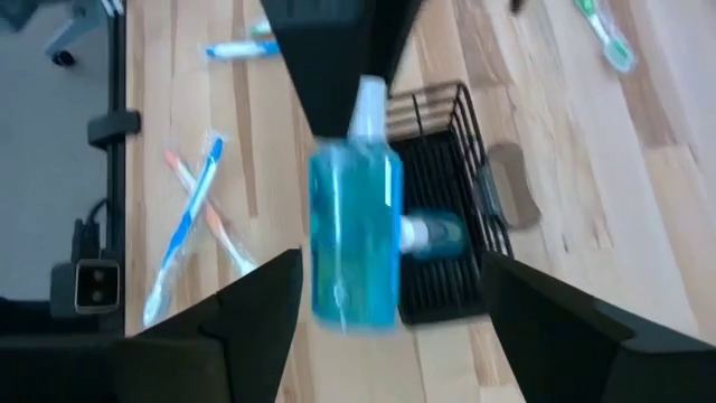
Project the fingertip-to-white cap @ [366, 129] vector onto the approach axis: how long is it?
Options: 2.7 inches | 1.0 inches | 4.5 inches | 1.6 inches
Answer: 1.0 inches
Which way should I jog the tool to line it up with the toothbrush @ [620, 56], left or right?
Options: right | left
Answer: right
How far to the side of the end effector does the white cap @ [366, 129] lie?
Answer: left: 0.3 inches
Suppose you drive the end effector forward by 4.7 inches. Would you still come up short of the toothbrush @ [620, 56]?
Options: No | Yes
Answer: Yes
